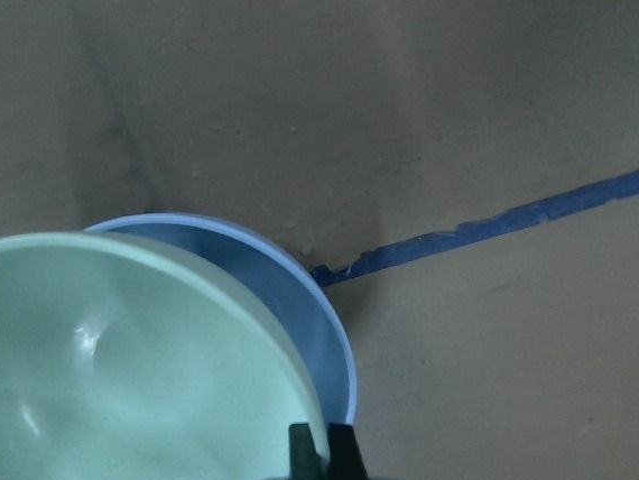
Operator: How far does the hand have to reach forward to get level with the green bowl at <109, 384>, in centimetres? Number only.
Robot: 4.1
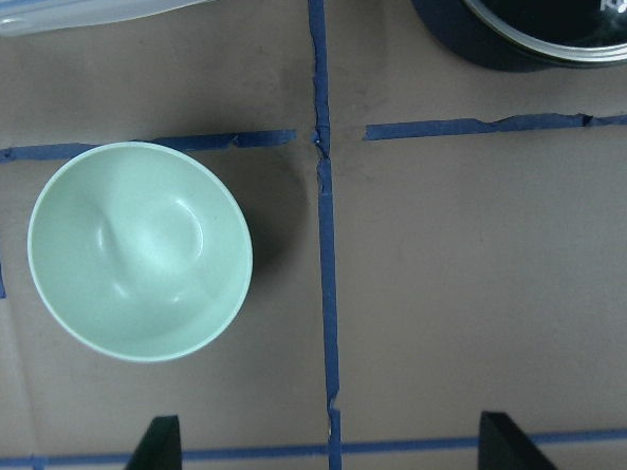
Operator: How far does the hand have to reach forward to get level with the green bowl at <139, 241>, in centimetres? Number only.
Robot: 18.5
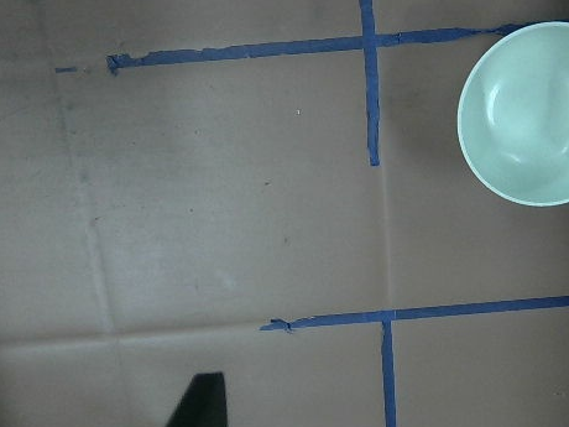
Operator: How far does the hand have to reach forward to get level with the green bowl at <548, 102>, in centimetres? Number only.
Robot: 31.1
